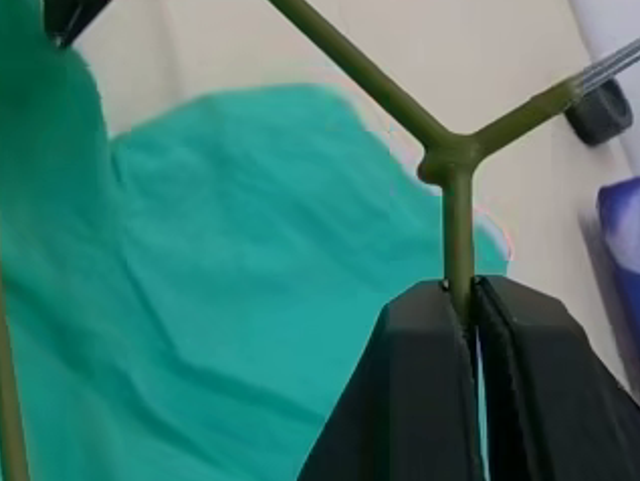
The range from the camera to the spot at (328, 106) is 38.6 centimetres.
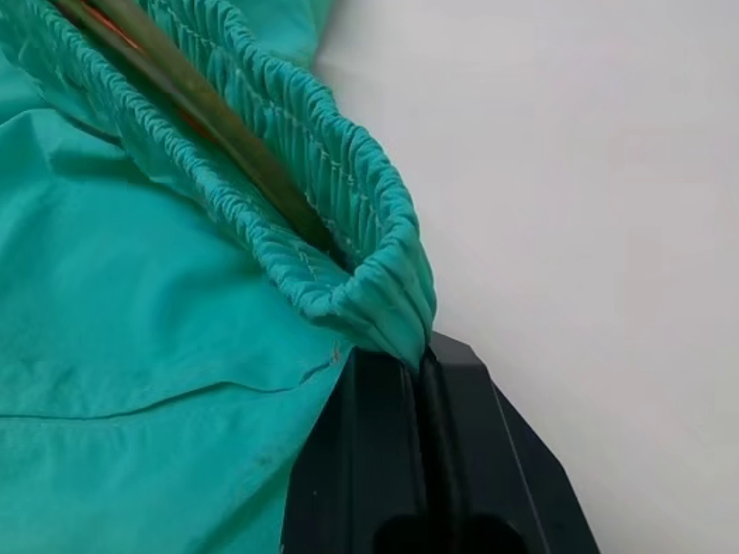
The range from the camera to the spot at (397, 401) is 6.9 centimetres.
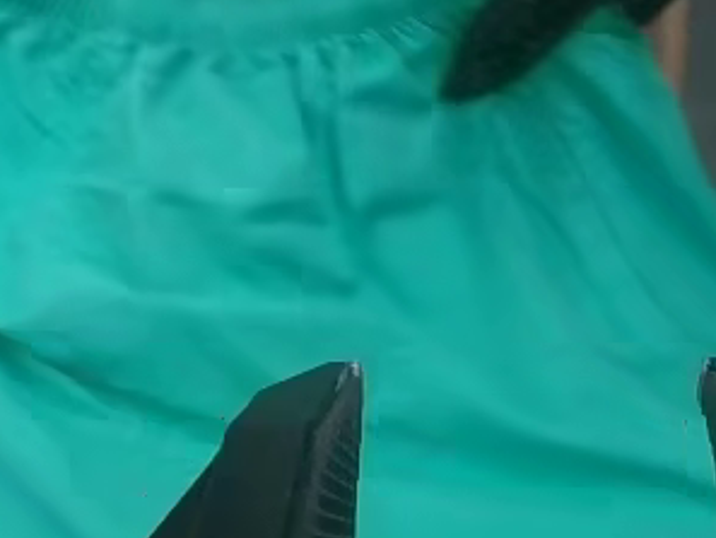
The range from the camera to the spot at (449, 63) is 35.0 centimetres.
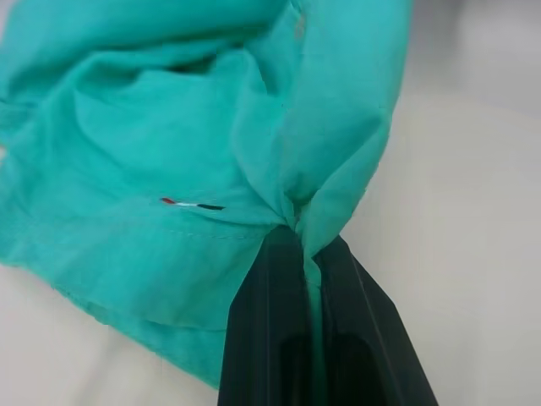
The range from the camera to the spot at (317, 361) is 6.4 centimetres.
